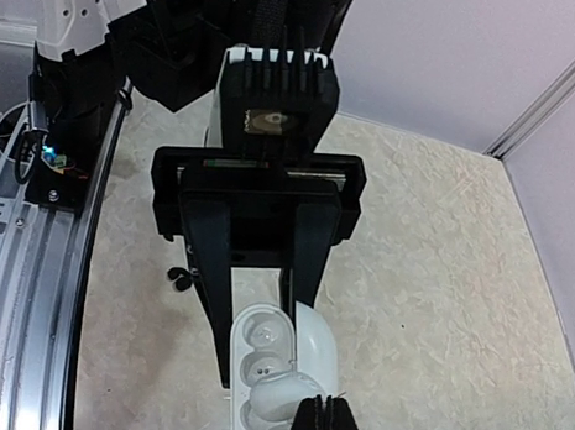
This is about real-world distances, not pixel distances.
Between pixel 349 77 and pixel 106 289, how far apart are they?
501 mm

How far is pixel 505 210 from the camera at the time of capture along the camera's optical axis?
698mm

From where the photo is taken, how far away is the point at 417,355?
0.474 metres

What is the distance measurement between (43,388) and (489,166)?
796 mm

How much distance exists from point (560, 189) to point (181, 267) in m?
0.662

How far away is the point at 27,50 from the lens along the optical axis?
0.502 m

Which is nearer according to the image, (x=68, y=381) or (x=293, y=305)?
(x=293, y=305)

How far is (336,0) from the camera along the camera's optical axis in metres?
0.195

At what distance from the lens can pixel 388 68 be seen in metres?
0.657

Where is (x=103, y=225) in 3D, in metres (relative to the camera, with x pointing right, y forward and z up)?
(-0.197, 0.423, -0.012)

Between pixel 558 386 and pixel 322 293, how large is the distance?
0.417 meters

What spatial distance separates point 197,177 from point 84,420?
28.0cm

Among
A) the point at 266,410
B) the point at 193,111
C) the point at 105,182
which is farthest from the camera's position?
the point at 193,111

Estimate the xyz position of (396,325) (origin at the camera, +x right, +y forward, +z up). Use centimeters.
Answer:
(13.0, 48.8, -13.5)

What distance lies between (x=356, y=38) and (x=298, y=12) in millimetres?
457

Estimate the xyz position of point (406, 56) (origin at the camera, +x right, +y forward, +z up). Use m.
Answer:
(0.192, 0.636, 0.259)

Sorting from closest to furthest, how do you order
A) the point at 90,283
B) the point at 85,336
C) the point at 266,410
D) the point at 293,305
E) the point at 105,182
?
the point at 266,410 → the point at 293,305 → the point at 85,336 → the point at 90,283 → the point at 105,182

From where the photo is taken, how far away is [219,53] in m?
0.240

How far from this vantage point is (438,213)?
0.623m

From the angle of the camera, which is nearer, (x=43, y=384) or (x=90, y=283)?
(x=43, y=384)

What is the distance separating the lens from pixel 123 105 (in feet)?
1.689

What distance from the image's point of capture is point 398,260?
545 mm

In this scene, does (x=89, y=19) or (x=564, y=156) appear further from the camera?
(x=564, y=156)
